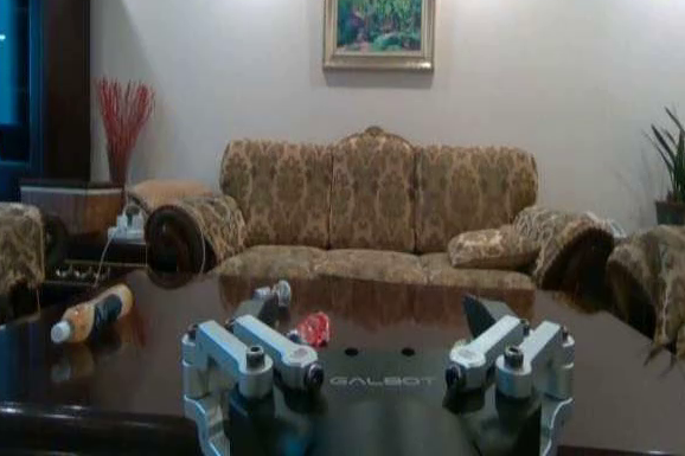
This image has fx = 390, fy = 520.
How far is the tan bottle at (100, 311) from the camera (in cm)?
88.3
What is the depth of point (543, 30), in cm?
267.3
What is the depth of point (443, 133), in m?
2.741
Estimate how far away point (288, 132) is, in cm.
282.3
